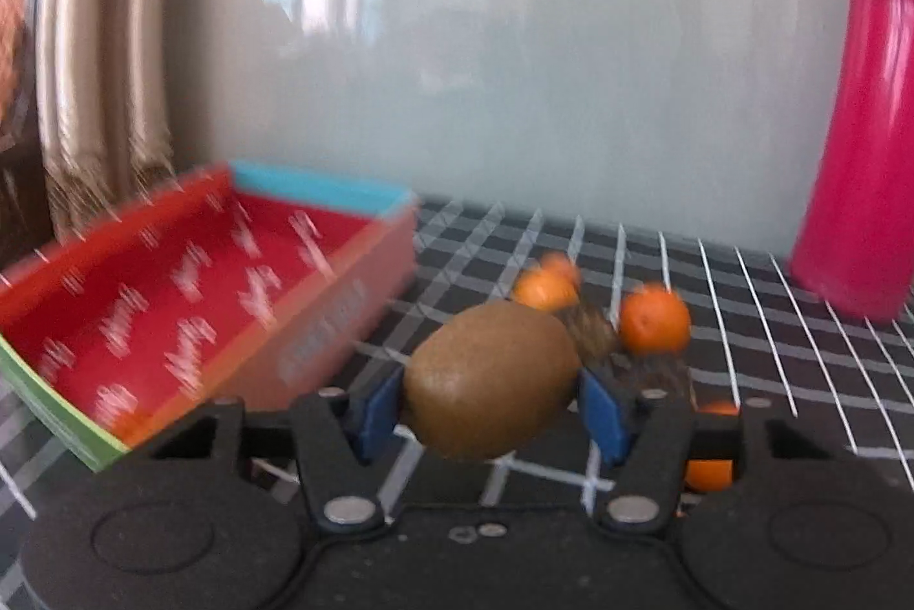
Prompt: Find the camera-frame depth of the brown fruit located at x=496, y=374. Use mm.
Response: 110

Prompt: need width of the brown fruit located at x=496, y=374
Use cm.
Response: 4.8

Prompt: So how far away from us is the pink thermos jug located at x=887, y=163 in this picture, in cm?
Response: 29.1

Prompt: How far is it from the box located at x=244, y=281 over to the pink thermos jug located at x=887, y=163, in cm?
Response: 50.1

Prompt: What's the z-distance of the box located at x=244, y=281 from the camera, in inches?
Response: 11.7

